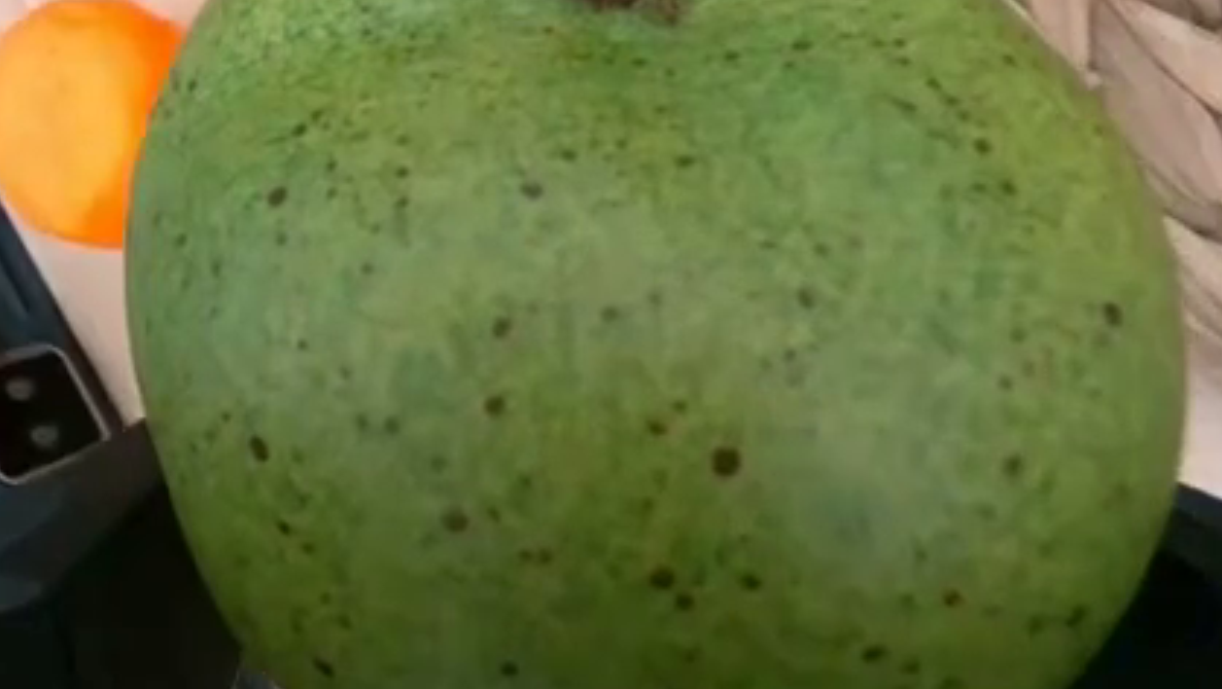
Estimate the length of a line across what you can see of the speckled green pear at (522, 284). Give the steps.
Physical size ≈ 7.2 cm
Edges: (126, 284), (1176, 284)
Size in pixels = 1176 − 126 = 1050 px
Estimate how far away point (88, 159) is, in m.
0.260
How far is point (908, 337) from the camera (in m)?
0.053
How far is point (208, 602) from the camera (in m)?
0.081
